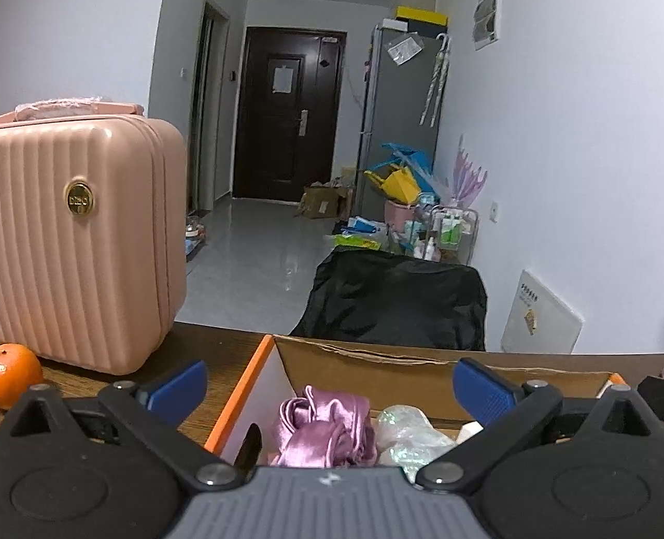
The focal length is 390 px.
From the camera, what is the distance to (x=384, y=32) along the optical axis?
2.421 metres

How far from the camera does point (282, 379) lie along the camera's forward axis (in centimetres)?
31.2

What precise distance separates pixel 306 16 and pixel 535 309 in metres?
4.184

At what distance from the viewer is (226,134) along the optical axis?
161.33 inches

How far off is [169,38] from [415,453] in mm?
2903

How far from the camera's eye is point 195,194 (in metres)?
3.575

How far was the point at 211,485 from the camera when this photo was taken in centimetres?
5.7

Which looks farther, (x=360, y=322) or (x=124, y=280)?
(x=360, y=322)

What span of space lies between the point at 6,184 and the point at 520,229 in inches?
60.75

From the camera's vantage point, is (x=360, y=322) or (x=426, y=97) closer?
(x=360, y=322)

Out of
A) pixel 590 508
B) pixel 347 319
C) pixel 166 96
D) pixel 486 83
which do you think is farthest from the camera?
pixel 166 96

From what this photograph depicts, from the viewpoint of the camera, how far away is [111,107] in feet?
0.998

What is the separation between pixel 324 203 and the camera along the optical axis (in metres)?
4.107

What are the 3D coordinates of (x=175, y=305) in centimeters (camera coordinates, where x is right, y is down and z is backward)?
(-16.6, 3.9, -38.8)

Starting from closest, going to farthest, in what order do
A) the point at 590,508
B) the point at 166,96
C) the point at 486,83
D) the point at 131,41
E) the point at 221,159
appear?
1. the point at 590,508
2. the point at 486,83
3. the point at 131,41
4. the point at 166,96
5. the point at 221,159

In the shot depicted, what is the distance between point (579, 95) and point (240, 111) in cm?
402.7

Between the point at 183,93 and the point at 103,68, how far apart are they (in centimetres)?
76.9

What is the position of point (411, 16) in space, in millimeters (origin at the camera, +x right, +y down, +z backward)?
(618, -1956, -2488)

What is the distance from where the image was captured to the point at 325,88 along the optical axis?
4198 mm

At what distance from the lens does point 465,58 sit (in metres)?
2.077

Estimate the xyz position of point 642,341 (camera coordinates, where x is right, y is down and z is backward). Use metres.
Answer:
(0.731, 0.173, -0.684)

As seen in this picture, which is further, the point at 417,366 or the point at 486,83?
the point at 486,83

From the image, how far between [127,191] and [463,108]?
231.5cm
